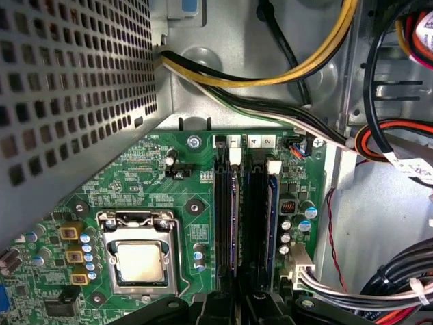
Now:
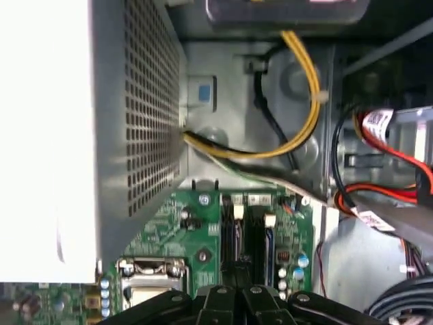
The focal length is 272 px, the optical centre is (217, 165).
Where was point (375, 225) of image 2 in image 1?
[419, 176]
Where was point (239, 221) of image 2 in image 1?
[236, 167]
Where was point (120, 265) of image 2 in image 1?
[100, 218]
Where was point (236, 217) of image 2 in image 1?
[232, 162]
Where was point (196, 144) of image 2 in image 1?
[179, 69]
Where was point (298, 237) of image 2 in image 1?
[306, 184]
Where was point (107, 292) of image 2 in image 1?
[88, 246]
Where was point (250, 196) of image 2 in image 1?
[249, 136]
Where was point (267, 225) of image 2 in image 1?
[270, 172]
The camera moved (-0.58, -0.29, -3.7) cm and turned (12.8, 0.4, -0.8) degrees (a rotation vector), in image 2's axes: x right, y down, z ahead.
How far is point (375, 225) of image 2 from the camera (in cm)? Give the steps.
In image 1: (419, 176)
Lens distortion: small
Corrected for the turn = (419, 176) rotated by (-12.8, -0.4, 0.8) degrees = (423, 241)
Shift in x = 423 - 375 = 48 px
Pixels from centre = 423 - 217 = 206 px
Depth = (focal length * move right - pixels from centre * move ahead) / shift = (272 * (-0.58) - 206 * (-3.7)) / 48 = (-157.76 - (-762.2)) / 48 = 604.44 / 48 = 12.6 cm
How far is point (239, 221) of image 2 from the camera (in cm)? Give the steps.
In image 1: (236, 167)
Lens distortion: small
Corrected for the turn = (236, 167) rotated by (-12.8, -0.4, 0.8) degrees = (234, 229)
Shift in y = 229 - 221 = 8 px, too small to triangulate
Estimated depth: about 18.8 cm
